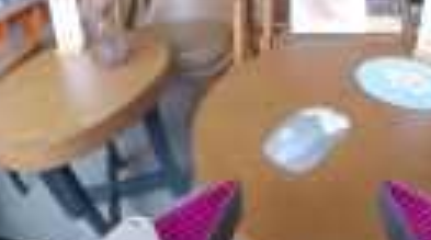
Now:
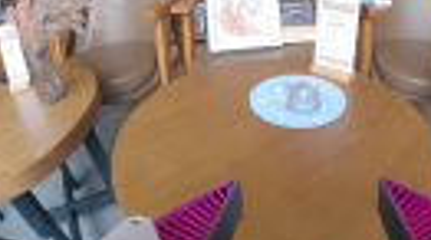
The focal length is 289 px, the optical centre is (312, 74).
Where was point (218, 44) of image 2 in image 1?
[301, 26]
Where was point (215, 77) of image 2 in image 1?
[311, 53]
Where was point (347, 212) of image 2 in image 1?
out of view
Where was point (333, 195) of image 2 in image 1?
out of view
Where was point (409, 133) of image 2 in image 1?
out of view
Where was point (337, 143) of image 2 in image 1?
out of view
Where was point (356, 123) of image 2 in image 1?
out of view
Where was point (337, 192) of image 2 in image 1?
out of view
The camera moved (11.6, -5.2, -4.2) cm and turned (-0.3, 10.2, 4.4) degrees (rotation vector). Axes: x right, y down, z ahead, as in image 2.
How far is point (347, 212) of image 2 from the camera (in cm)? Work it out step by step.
Same point in image 1: out of view, so can't triangulate
Depth by eye ≈ 35.7 cm
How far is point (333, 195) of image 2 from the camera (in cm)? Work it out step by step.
Same point in image 1: out of view, so can't triangulate
Depth by eye ≈ 38.3 cm
